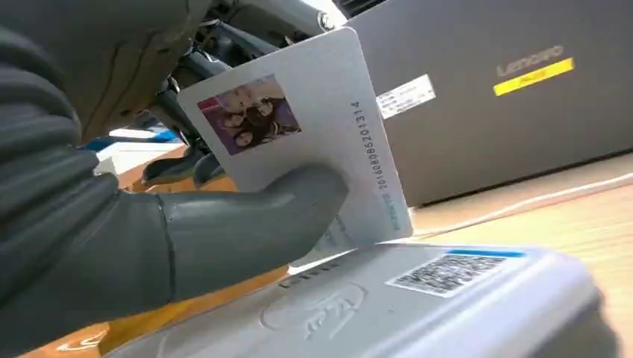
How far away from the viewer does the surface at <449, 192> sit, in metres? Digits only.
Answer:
0.387
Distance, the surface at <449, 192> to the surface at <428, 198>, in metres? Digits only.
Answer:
0.027
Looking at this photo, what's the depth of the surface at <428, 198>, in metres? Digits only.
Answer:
0.399
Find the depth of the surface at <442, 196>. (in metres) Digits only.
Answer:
0.392
